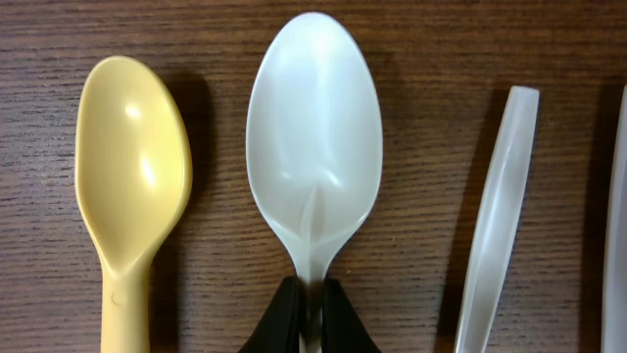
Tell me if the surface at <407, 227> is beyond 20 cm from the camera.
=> no
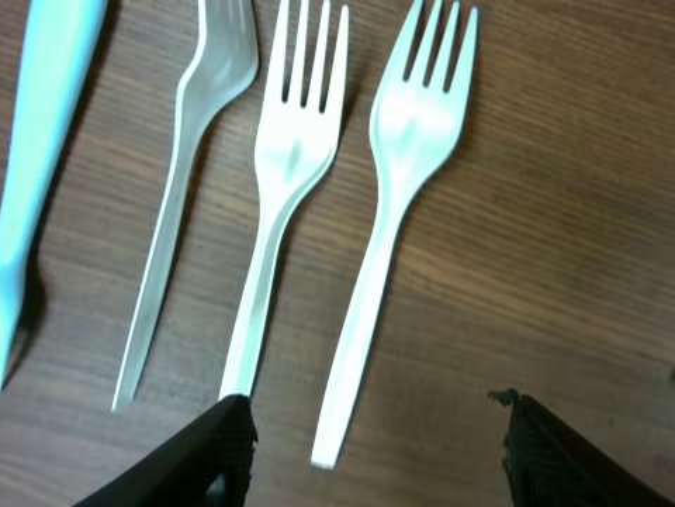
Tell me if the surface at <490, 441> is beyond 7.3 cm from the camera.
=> yes
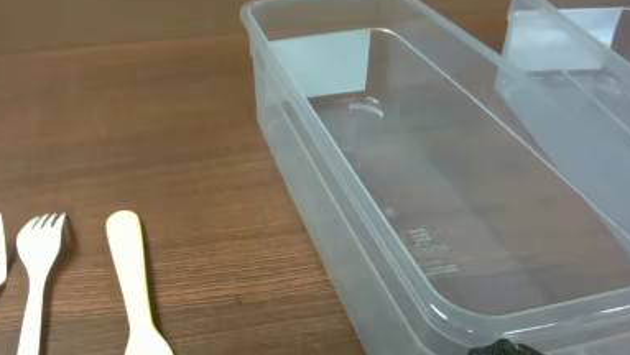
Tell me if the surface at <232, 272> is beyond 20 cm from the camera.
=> yes
